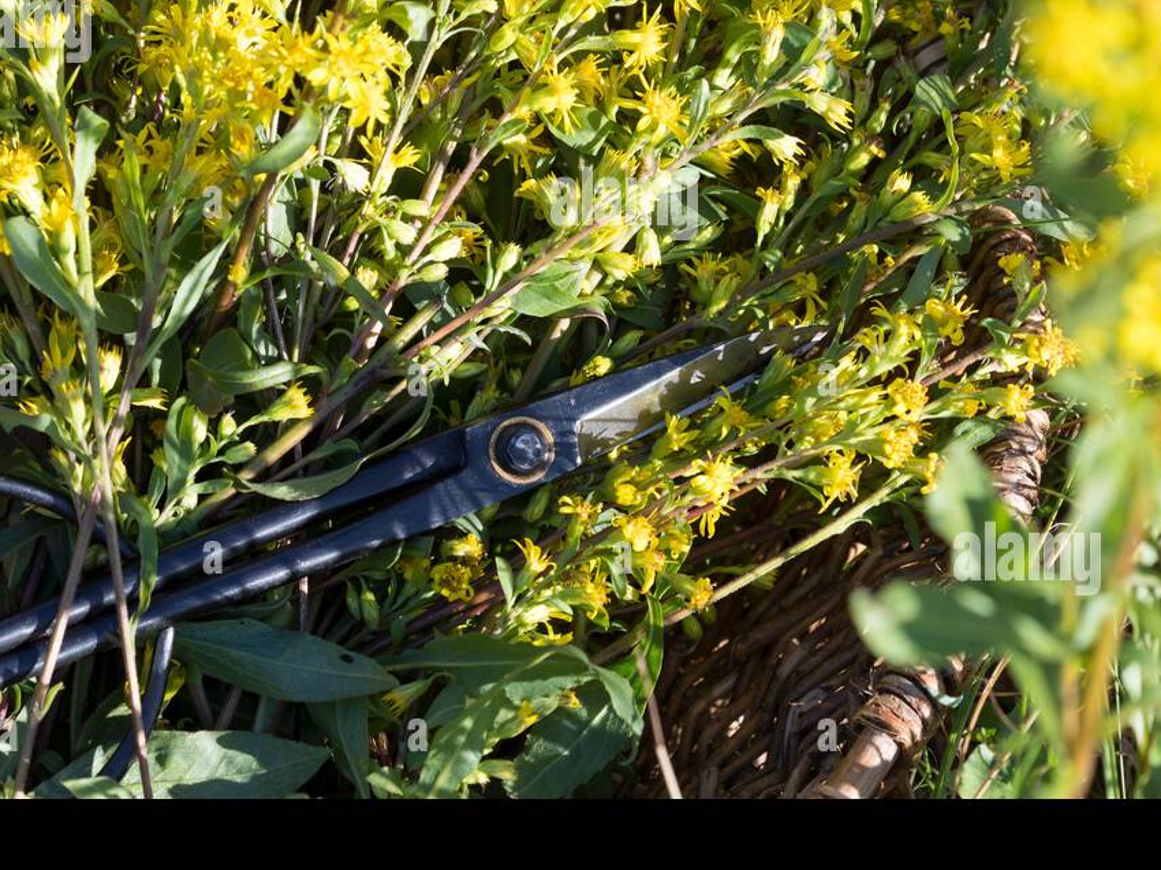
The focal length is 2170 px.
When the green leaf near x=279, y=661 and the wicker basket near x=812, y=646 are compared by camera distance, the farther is the wicker basket.
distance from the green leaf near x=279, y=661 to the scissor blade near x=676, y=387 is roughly 9.7cm
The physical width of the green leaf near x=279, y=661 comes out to 1.3cm.
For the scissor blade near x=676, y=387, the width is 1.2cm.
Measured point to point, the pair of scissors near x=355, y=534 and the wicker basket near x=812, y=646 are 11.4cm apart.
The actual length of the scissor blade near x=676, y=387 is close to 5.5cm.
